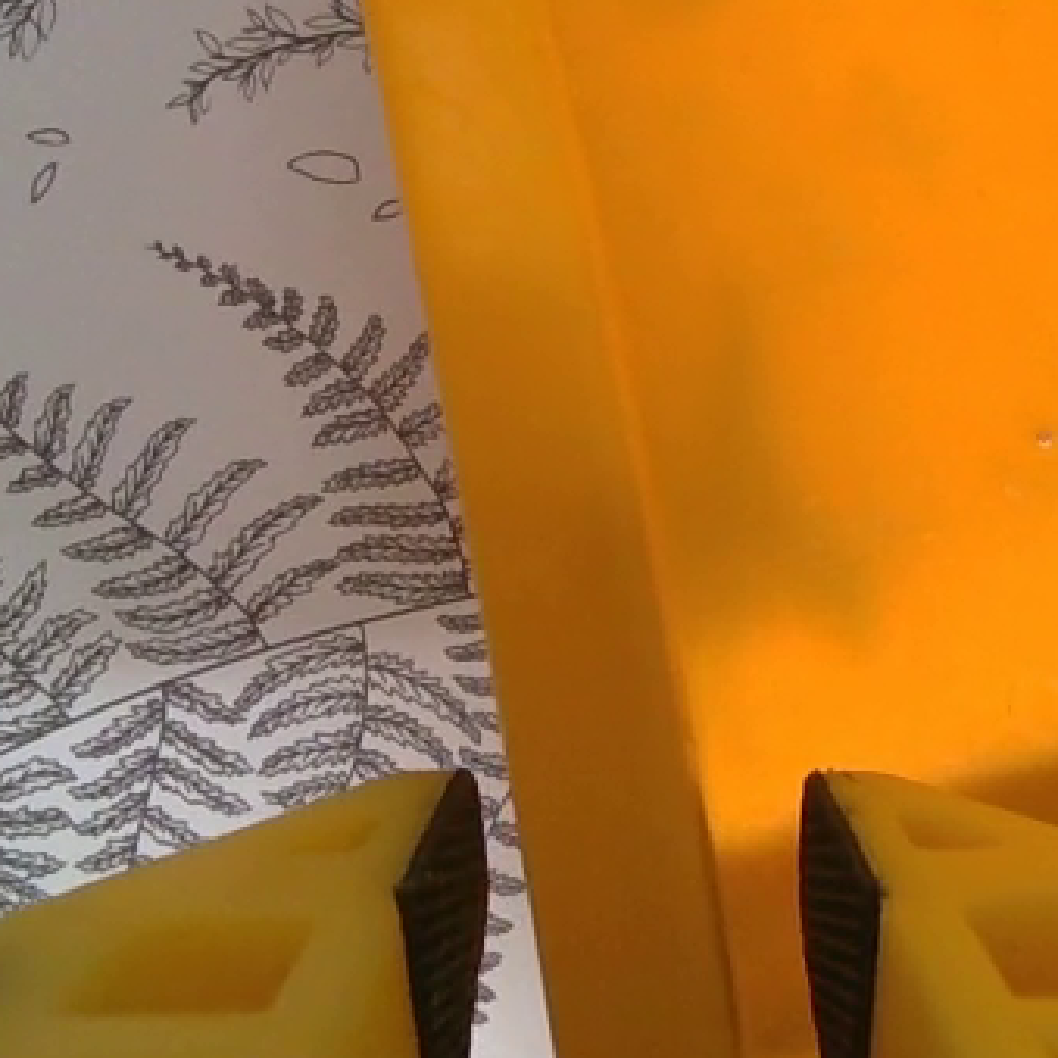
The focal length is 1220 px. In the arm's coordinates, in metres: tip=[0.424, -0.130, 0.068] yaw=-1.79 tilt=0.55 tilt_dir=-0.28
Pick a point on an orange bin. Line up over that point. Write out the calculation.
Orange bin: at (1000, 92)
Where the gripper would land: (642, 827)
Error right in the image ≈ 0.047 m
Error up in the image ≈ 0.074 m
Image right, in the arm's axes = (cos(yaw), sin(yaw)) = (cos(-1.79), sin(-1.79)) = (-0.217, -0.976)
Image up, in the arm's axes = (-sin(yaw), cos(yaw)) = (0.976, -0.217)
Move = error right × image right + error up × image up = 0.047 × (-0.217, -0.976) + 0.074 × (0.976, -0.217) = (0.062, -0.062) m
New position = tip + move = (0.424, -0.130) + (0.062, -0.062) = (0.486, -0.192) m
Length of the move = √(0.062² + (-0.062)²) = 0.088 m
Lined up to begin with (within 0.02 m)? 0.088 ≥ 0.02, so no
